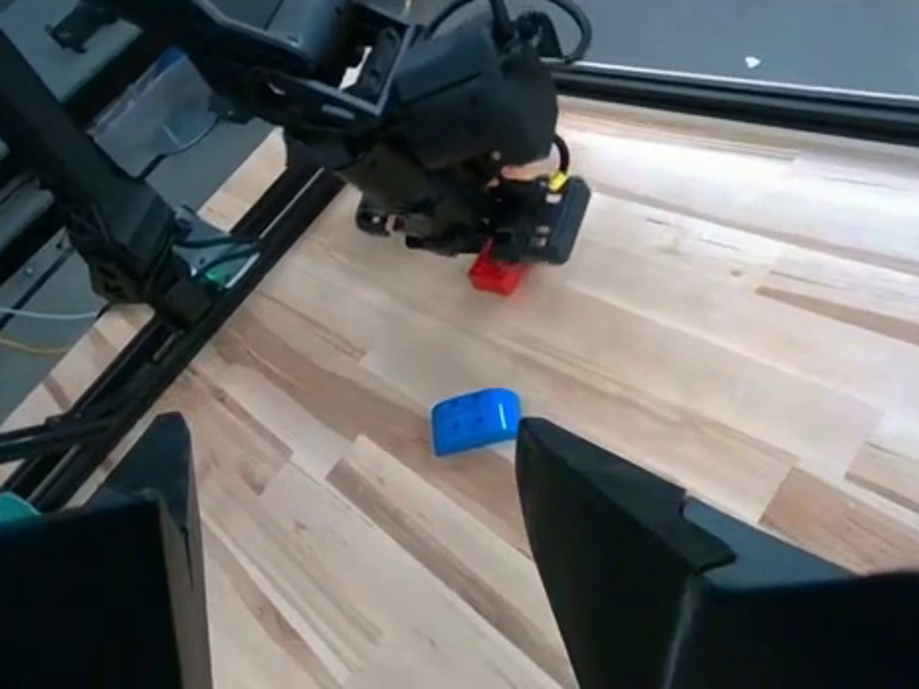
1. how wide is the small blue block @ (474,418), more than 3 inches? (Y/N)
N
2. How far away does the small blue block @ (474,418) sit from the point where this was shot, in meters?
0.432
